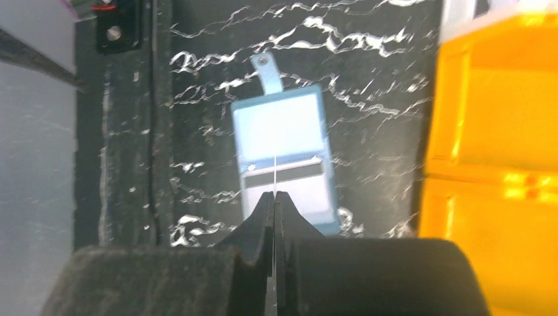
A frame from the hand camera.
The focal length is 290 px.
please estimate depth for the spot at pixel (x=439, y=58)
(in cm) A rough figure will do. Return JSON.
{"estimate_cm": 26}
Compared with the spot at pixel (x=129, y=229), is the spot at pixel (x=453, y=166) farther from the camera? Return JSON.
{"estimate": false}
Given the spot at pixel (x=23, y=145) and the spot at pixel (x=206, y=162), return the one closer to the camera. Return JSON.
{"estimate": "spot at pixel (x=206, y=162)"}
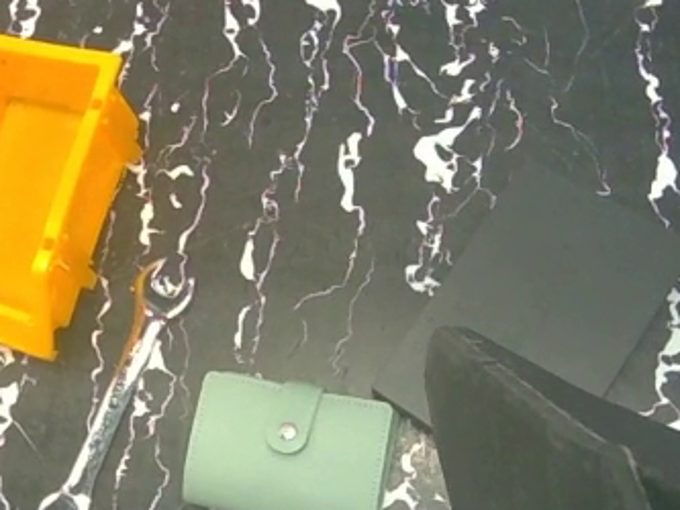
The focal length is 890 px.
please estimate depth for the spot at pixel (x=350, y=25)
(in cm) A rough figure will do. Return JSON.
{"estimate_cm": 59}
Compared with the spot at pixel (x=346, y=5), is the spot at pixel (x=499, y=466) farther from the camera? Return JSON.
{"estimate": false}
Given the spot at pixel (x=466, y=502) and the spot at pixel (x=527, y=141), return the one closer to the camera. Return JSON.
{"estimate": "spot at pixel (x=466, y=502)"}
